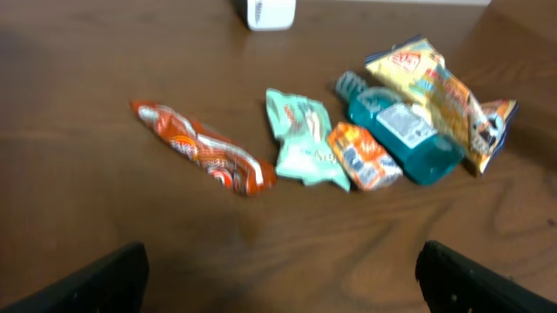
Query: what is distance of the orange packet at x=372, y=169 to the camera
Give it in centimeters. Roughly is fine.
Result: The camera is 28 centimeters from the orange packet at x=372, y=169.
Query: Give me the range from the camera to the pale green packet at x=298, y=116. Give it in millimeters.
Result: It's about 308 millimeters away.
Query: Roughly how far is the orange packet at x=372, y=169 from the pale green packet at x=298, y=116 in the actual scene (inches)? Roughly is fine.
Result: About 4 inches.
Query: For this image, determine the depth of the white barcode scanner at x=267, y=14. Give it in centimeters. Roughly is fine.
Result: About 46 centimeters from the camera.
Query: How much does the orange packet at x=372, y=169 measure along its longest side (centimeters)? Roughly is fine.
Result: It's about 8 centimeters long.
